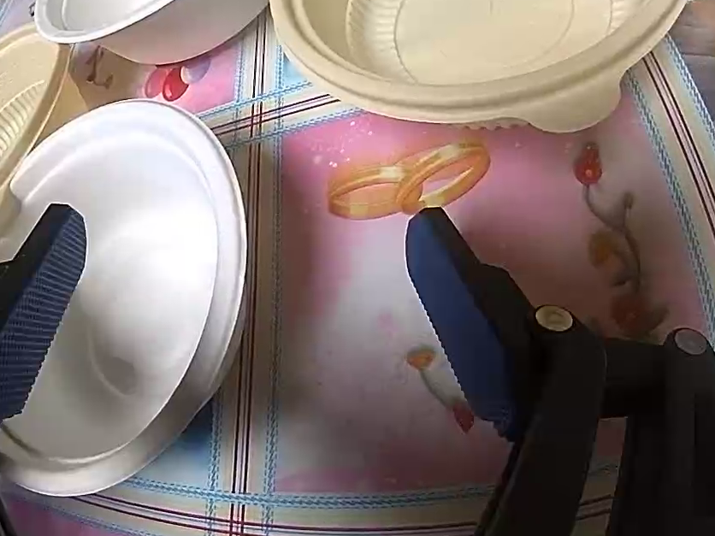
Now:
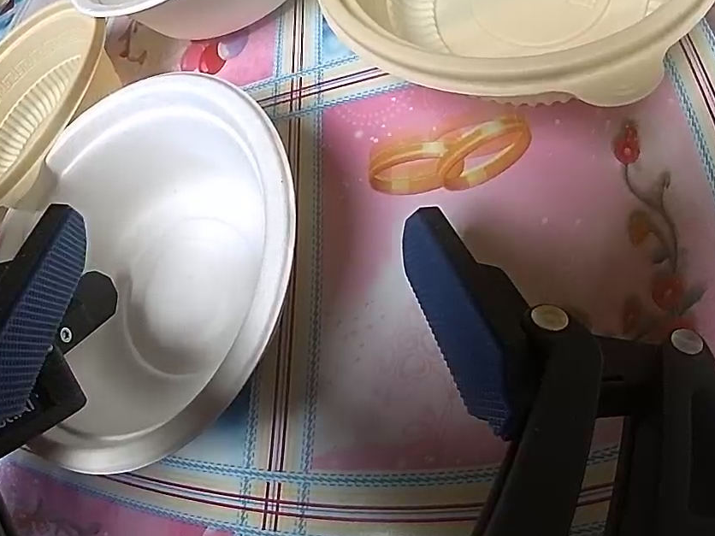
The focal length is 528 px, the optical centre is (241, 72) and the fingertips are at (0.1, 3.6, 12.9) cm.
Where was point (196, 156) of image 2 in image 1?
[153, 182]
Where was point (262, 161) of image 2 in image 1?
[216, 190]
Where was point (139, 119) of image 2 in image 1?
[97, 146]
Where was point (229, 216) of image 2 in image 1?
[186, 243]
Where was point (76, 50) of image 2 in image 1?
[40, 75]
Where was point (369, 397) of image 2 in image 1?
[331, 420]
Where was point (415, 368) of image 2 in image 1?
[376, 391]
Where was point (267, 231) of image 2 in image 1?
[220, 259]
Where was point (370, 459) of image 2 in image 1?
[334, 481]
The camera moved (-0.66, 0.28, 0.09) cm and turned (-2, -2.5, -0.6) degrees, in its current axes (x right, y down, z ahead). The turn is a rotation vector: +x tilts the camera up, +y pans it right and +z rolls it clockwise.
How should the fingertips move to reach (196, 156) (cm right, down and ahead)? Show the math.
In image 1: (153, 182)
Lens distortion: too large to triangulate
Depth by eye ≈ 18.4 cm
Right of the camera = (x - centre x) · depth / focal length = (196 - 241) · 18.4 / 528 = -1.6 cm
Down from the camera = (y - centre y) · depth / focal length = (156 - 72) · 18.4 / 528 = 2.9 cm
From the fingertips = (right, down, depth) - fingertips = (-1.6, 2.9, 18.4) - (0.1, 3.6, 12.9) = (-1.7, -0.7, 5.5) cm
Between the fingers? no
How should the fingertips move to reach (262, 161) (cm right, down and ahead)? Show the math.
In image 1: (216, 190)
Lens distortion: small
Corrected for the turn = (216, 190) rotated by (2, 2.5, 0.6) degrees = (238, 171)
Disparity in x = 238 - 262 = -24 px
Pixels from centre = 238 - 241 = -3 px
Depth = (focal length · move right - pixels from centre · move ahead) / disparity = (528 · (-0.66) - (-3) · 0.09) / (-24) = (-348.48 - (-0.27)) / (-24) = -348.21 / (-24) = 14.5 cm
Right of the camera = (x - centre x) · depth / focal length = (262 - 241) · 14.5 / 528 = 0.6 cm
Down from the camera = (y - centre y) · depth / focal length = (161 - 72) · 14.5 / 528 = 2.4 cm
From the fingertips = (right, down, depth) - fingertips = (0.6, 2.4, 14.5) - (0.1, 3.6, 12.9) = (0.5, -1.2, 1.6) cm
Between the fingers? no
